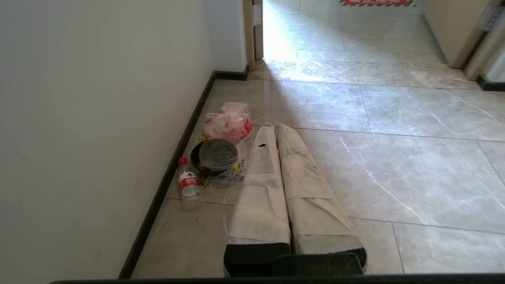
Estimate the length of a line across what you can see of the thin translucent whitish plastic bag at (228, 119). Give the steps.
Actual size ≈ 17.2 cm
Edges: (208, 119), (250, 121)
Size in the image = √((250 − 208)² + (121 − 119)²) = 42 px
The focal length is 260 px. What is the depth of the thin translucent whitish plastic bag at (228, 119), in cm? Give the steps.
Depth = focal length × actual size / size in the image = 260 × 17.2 / 42 = 106.5 cm
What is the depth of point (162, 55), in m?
0.846
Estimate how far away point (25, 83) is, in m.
0.414
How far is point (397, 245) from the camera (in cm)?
76.4
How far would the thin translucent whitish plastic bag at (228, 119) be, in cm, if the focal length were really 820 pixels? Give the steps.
Depth = focal length × actual size / size in the image = 820 × 17.2 / 42 = 335.8 cm
